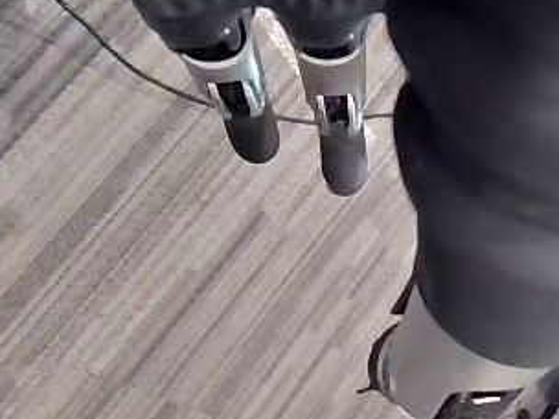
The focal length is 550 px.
At what distance from the camera does point x=236, y=333 appear (centimetres)? 97.1 cm
I need the actual distance from point x=236, y=333 to point x=433, y=291, not the on-screen one. Measure in centimetres. 91.0 cm
How far does the camera sit from point x=436, y=164 (centimetres)? 7.2 cm
Point x=61, y=228 — depth (centimetres)? 74.4 cm
Quick check: how far is point x=534, y=346 from point x=61, y=228 (centimetres)? 72.2 cm
Give me the range from the camera to point x=433, y=291. Measure in centimetres. 8.9 cm
what is distance of point x=534, y=346 to the camera
Measure in centimetres. 8.3 cm
Tell me how far it is between point x=120, y=56 and point x=436, y=164. Measure in centimetres. 67.7 cm
